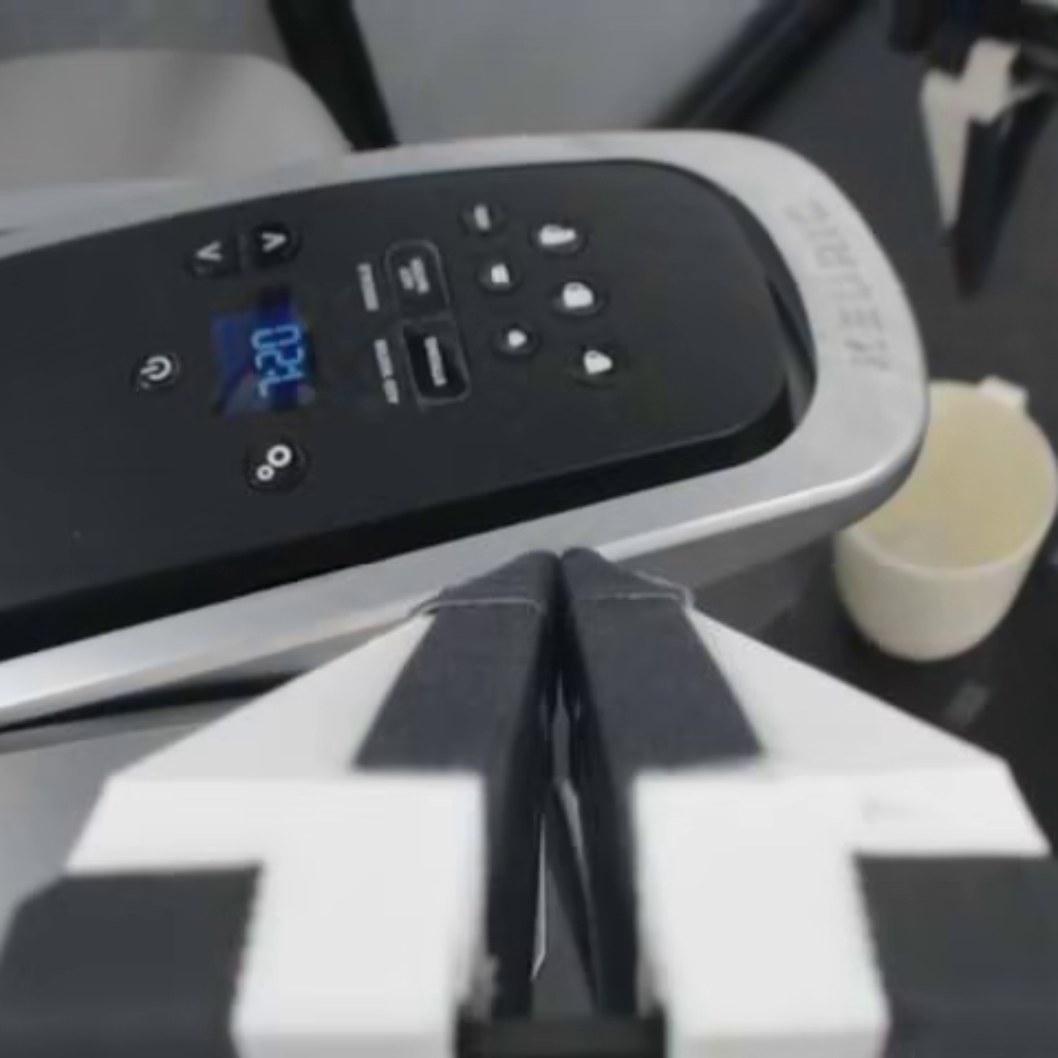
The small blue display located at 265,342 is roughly 1.7cm across.
